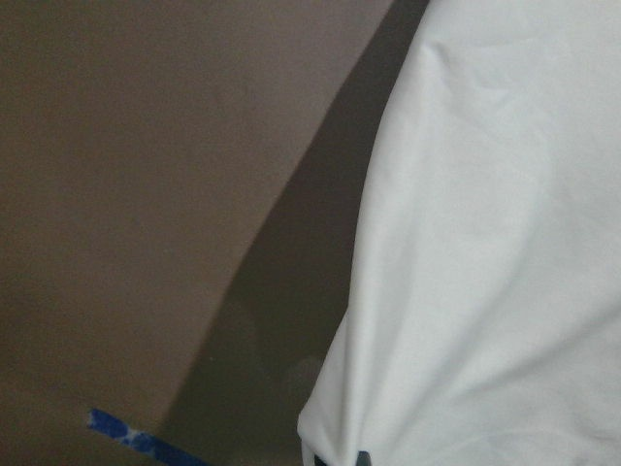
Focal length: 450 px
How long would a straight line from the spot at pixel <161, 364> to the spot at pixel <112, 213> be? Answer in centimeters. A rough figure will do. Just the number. 8
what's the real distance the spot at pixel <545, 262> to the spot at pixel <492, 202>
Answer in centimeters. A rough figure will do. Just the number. 4
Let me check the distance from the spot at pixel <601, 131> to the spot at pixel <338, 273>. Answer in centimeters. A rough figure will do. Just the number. 14
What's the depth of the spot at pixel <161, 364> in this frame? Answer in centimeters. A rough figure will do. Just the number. 22
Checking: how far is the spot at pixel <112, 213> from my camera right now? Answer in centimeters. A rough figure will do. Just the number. 21
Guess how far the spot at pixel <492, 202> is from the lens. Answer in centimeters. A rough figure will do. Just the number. 23
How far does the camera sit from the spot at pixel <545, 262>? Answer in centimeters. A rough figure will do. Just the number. 23
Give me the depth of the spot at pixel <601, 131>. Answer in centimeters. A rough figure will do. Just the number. 22
